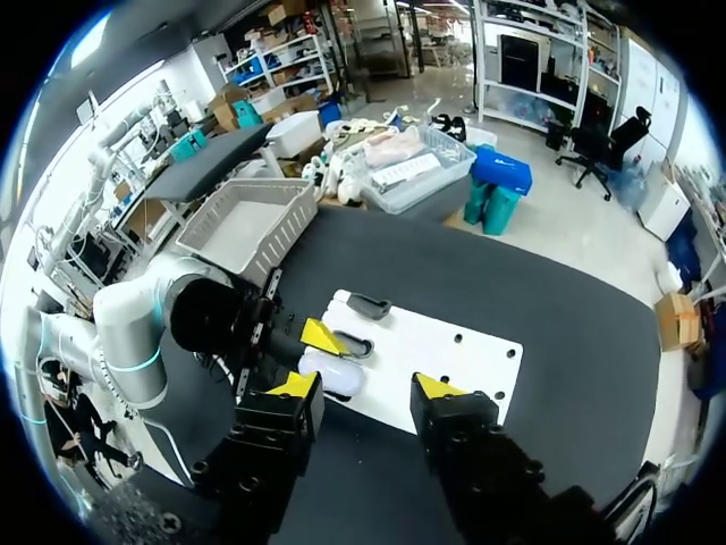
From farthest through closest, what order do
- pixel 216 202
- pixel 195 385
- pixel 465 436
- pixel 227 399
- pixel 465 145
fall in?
pixel 465 145 → pixel 216 202 → pixel 195 385 → pixel 227 399 → pixel 465 436

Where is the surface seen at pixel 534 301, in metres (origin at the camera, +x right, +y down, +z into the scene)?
(0.266, 0.026, 0.314)

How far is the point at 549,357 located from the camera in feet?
0.874

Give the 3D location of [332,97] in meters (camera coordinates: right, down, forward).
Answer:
(-0.485, -2.623, 2.557)

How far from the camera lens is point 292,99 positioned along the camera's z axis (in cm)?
214.3

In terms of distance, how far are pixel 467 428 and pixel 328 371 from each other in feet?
0.335

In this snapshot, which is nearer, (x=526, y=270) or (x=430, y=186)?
(x=526, y=270)

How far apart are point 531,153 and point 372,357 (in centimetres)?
257.4

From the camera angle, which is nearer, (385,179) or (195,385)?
(195,385)

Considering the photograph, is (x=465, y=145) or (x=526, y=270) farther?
(x=465, y=145)

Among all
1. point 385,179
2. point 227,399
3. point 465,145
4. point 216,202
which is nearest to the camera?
point 227,399

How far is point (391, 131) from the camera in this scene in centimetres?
90.5

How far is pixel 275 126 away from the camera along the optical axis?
1447mm

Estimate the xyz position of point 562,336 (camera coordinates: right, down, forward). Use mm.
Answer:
(301, 80, 275)

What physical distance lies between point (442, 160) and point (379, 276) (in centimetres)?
56.0

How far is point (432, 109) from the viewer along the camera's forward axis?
2.470 m

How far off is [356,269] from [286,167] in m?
1.502

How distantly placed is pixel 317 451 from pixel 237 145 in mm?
1377

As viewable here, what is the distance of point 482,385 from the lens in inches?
10.52

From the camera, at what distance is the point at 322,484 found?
241 mm

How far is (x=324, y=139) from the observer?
1454 mm

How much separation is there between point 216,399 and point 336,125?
1480 mm

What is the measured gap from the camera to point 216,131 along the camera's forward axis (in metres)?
2.397
